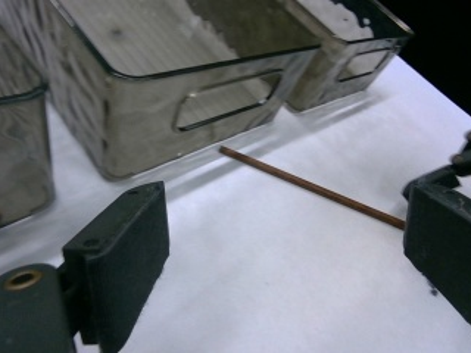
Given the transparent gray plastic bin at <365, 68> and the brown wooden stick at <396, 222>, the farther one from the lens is the transparent gray plastic bin.
